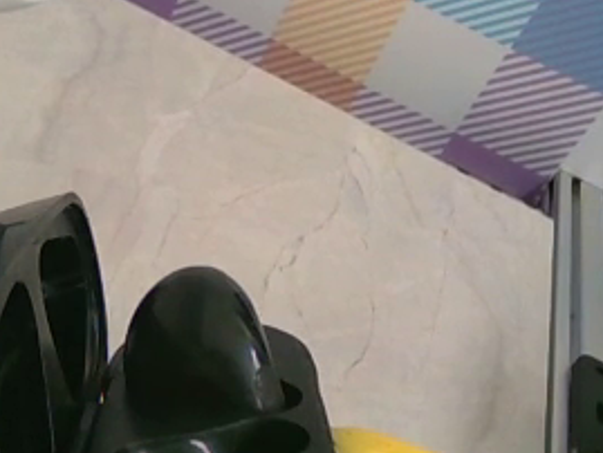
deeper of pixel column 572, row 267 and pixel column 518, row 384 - pixel column 572, row 267
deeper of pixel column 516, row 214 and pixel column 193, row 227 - pixel column 516, row 214
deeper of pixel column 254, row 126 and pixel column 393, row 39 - pixel column 393, row 39
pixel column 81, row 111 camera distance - 56.4 cm
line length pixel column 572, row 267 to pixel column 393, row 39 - 22.7 cm
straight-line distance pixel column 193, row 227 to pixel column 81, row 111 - 11.4 cm
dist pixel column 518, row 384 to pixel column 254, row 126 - 24.4 cm
